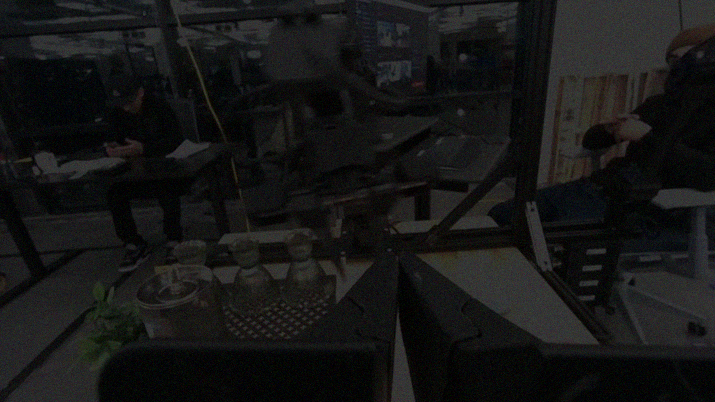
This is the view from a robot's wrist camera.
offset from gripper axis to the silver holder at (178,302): 188 mm left, then 153 mm down
